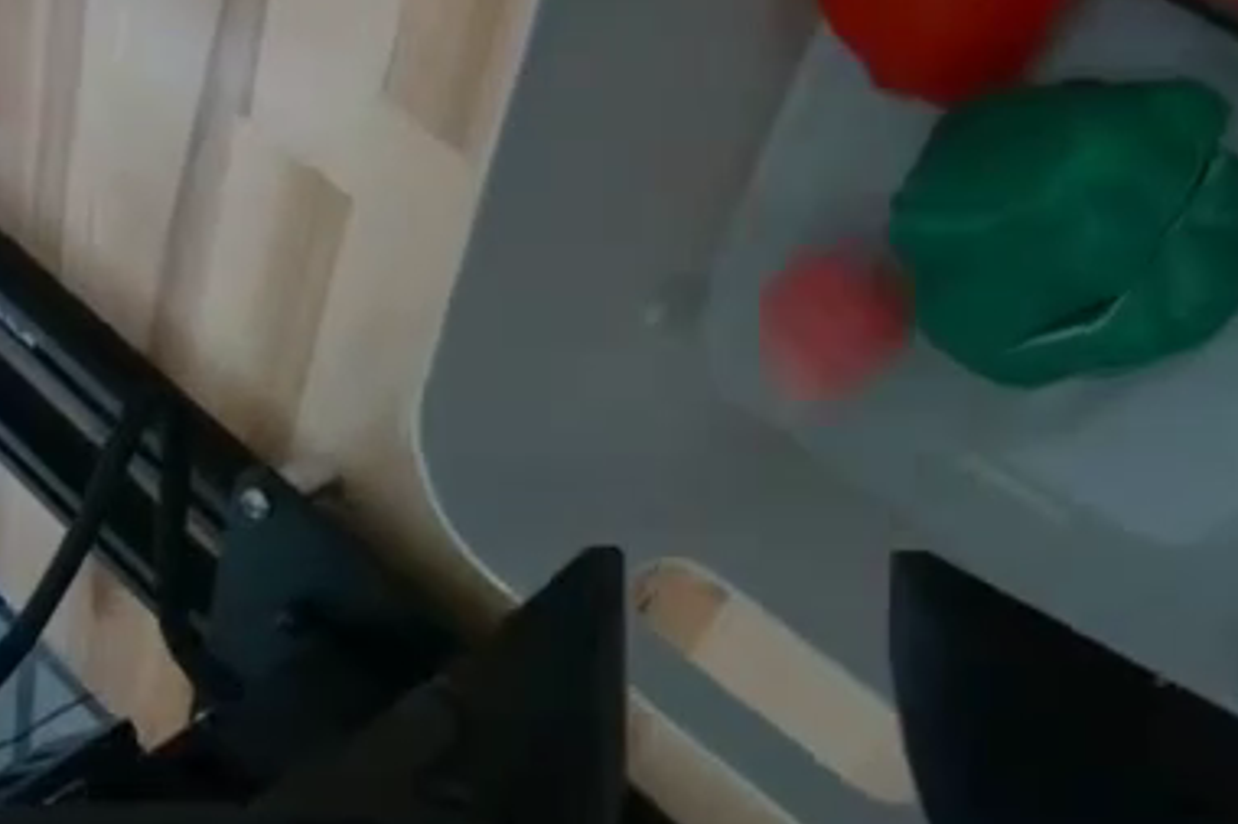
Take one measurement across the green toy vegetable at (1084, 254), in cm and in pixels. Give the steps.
Actual size ≈ 4.0 cm
Opposite edges: (1052, 86), (1106, 368)
Apparent size = √((1106 - 1052)² + (368 - 86)²) = 287 px
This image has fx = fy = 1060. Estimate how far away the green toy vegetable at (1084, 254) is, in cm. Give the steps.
Depth = focal length × actual size / apparent size = 1060 × 4.0 / 287 = 14.8 cm
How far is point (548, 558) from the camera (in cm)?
17.6
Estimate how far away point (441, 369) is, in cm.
17.0
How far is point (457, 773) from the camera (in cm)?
6.2
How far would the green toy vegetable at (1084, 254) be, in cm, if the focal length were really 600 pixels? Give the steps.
Depth = focal length × actual size / apparent size = 600 × 4.0 / 287 = 8.4 cm
